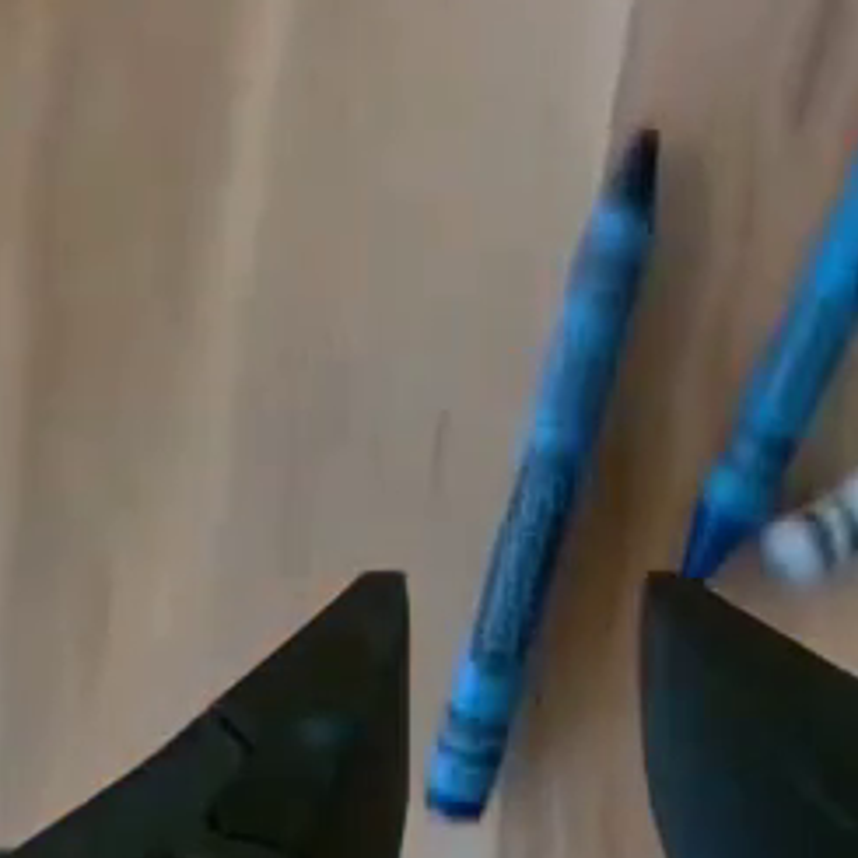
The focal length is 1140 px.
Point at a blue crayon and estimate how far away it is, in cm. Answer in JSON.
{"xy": [544, 478], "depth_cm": 14.2}
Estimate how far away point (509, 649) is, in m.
0.145
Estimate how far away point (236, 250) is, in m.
0.151
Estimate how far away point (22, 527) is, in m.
0.156
